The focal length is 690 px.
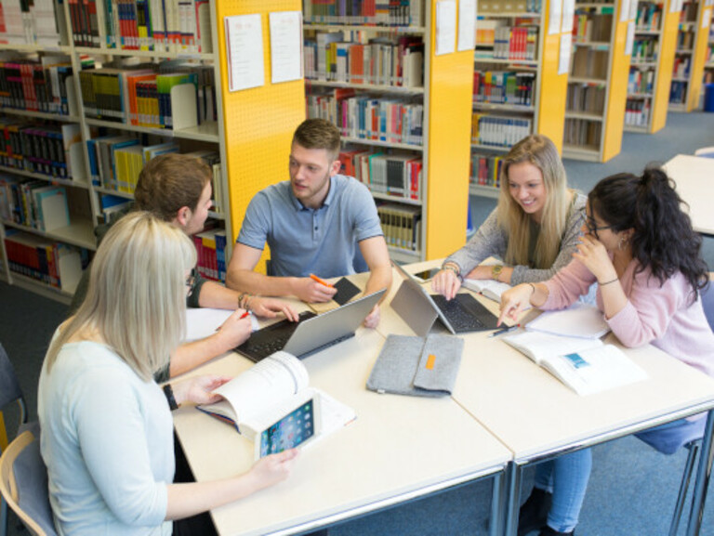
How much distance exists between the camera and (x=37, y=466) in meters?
1.43

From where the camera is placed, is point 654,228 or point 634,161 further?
point 634,161

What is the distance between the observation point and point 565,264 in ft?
7.82

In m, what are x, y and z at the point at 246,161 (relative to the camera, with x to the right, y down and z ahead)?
(-0.53, -0.51, 3.31)

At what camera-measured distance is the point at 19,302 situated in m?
4.25

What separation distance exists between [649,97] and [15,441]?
27.6ft

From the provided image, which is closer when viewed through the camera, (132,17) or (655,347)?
(655,347)

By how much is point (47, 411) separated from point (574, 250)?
1.77m

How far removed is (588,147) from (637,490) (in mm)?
5498

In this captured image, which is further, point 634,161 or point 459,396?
point 634,161

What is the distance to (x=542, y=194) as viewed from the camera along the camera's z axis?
2.42 metres

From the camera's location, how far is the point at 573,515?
6.91ft

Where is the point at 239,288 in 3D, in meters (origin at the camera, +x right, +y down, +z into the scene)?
(-0.43, 0.07, 2.50)

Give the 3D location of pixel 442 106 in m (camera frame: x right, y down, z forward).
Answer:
(0.52, -0.99, 4.22)

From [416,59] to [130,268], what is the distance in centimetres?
327

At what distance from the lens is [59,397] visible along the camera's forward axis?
1235mm

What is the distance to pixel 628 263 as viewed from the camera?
2.06 metres

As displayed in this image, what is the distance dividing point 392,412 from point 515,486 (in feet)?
1.08

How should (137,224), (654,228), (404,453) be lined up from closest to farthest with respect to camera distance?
1. (137,224)
2. (404,453)
3. (654,228)

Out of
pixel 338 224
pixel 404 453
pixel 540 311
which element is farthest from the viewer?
pixel 338 224

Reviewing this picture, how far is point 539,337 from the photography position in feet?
6.63

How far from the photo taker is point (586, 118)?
7.14 metres

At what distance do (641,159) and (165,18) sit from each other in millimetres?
5619
